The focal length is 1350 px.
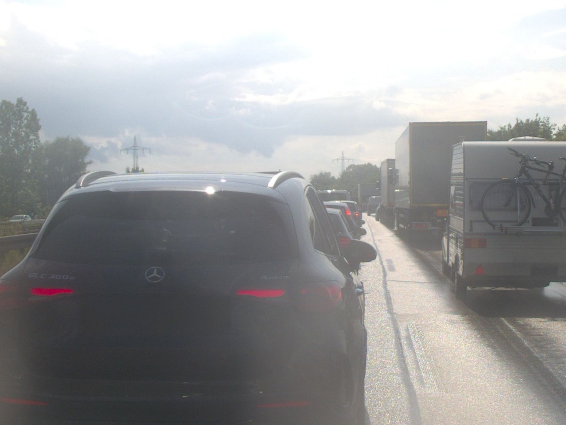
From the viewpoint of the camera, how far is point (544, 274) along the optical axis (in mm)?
19272

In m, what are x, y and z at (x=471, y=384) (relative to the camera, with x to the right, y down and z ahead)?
(1.55, 1.40, 11.06)

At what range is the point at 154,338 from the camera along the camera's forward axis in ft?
19.6

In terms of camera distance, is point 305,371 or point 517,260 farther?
point 517,260

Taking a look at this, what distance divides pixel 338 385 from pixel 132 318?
3.11 ft

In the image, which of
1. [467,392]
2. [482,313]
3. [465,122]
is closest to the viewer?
[467,392]

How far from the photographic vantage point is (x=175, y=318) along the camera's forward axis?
5.96 m

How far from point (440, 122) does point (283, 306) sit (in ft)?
127

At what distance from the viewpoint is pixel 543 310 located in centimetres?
1928

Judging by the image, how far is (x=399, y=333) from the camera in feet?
50.0

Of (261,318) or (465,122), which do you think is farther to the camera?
(465,122)

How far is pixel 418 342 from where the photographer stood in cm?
1460

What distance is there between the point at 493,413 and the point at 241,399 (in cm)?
422

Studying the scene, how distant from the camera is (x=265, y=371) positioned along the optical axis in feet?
19.1

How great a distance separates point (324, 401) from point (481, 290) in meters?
13.9

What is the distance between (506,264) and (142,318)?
1378cm

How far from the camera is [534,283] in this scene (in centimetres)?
1958

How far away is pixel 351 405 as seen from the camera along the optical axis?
595cm

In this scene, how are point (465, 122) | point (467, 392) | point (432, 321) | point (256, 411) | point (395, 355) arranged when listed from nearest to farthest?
point (256, 411), point (467, 392), point (395, 355), point (432, 321), point (465, 122)

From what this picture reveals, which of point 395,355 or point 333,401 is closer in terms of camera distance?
point 333,401

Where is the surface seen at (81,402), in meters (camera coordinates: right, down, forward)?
(-0.89, 0.83, 5.90)

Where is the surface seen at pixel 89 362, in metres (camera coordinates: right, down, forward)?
(-0.84, 0.64, 5.80)

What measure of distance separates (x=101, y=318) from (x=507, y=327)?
14.0 m
